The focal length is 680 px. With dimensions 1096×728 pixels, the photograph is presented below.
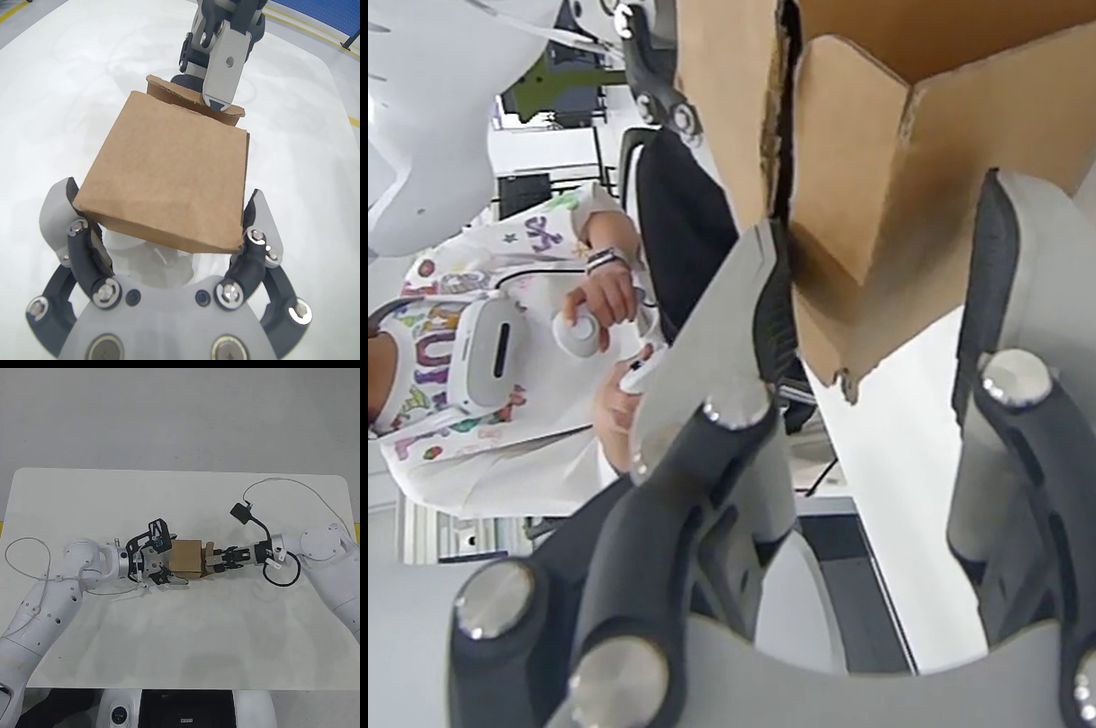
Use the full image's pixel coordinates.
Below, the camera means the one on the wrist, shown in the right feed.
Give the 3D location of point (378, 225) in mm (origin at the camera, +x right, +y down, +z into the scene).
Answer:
(-235, -96, 499)

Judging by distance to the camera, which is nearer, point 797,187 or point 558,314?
point 797,187

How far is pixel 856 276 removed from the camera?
117 mm

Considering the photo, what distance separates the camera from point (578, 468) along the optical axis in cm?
97.4

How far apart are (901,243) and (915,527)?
248 millimetres

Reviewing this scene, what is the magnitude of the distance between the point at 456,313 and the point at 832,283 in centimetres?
95.8

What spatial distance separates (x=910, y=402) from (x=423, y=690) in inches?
13.97

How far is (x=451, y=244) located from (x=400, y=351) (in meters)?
0.161

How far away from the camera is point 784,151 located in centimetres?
11.8

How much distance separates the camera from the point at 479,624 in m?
0.078

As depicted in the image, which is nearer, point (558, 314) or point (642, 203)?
point (642, 203)

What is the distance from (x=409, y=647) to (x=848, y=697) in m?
0.491

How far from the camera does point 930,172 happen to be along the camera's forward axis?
3.91 inches

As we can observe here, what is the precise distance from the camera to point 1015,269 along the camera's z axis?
0.089 meters

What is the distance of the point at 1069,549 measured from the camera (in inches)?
2.66

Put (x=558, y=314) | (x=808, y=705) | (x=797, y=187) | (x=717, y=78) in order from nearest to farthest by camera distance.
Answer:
(x=808, y=705), (x=797, y=187), (x=717, y=78), (x=558, y=314)

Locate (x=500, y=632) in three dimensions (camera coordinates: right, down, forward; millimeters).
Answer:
(-22, 25, 76)

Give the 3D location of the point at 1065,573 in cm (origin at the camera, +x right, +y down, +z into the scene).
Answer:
(3.3, 2.2, 6.7)

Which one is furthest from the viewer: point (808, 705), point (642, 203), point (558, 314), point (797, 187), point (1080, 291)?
point (558, 314)

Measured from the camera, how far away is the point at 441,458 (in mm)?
973

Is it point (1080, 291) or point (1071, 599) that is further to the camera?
point (1080, 291)

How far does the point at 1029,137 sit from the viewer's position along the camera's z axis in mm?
108

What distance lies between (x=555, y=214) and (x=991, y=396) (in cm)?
103.4
